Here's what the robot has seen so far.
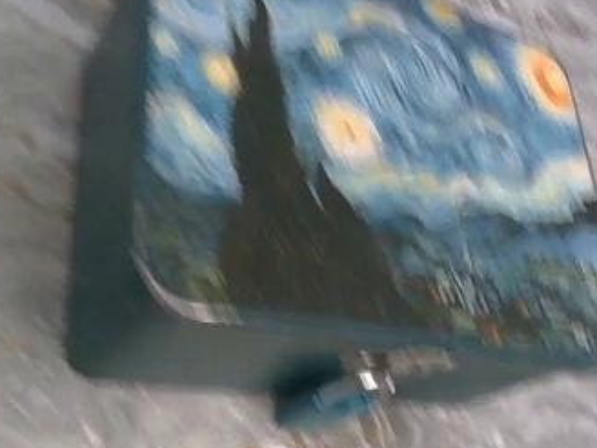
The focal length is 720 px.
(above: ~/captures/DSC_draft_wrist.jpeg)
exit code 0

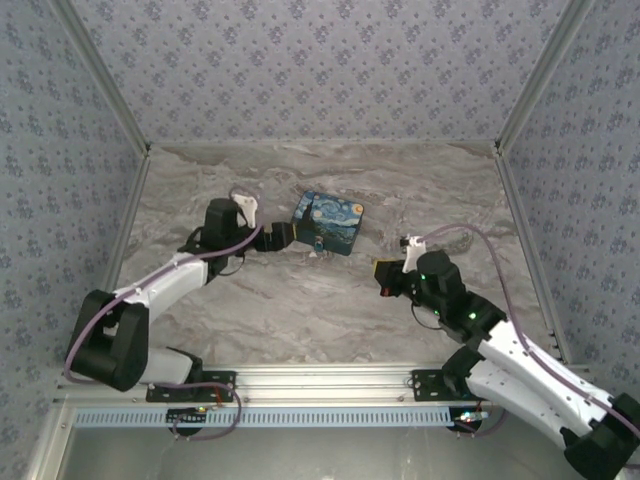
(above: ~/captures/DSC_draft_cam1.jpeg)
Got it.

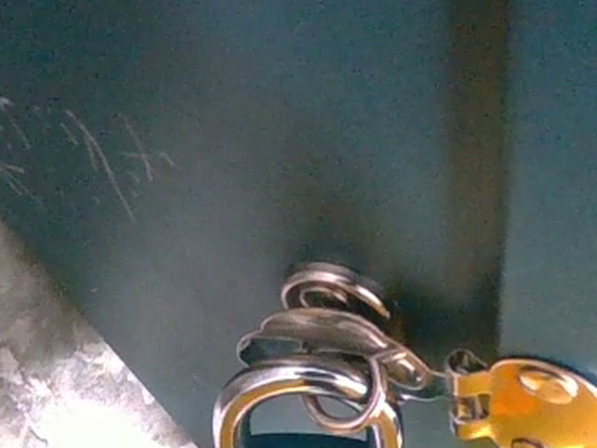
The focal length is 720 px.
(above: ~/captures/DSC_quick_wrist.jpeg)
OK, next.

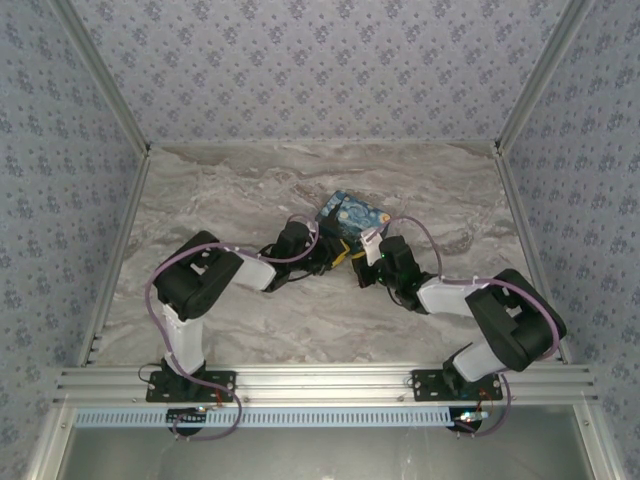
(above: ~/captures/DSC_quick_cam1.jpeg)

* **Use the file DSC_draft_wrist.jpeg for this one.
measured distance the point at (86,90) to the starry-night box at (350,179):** 10.5 centimetres.
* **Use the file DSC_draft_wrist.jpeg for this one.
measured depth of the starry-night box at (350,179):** 20.0 centimetres.
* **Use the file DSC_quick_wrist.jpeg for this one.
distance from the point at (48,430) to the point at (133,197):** 5.6 centimetres.
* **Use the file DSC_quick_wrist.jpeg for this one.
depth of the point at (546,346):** 6.6 centimetres.
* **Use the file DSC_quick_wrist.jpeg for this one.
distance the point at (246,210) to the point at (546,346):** 3.1 centimetres.
